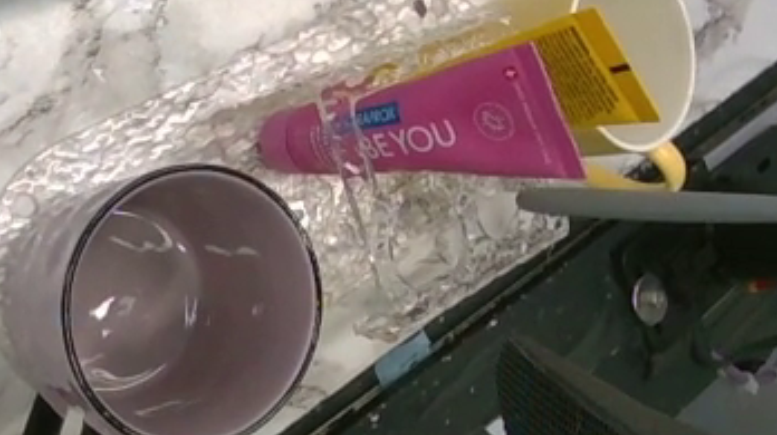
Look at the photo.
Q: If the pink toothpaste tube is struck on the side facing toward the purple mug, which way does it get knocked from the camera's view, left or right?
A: right
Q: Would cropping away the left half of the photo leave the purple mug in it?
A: no
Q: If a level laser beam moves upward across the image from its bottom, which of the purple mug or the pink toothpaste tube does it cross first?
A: the purple mug
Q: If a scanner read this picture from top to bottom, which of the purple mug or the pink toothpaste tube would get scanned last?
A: the purple mug
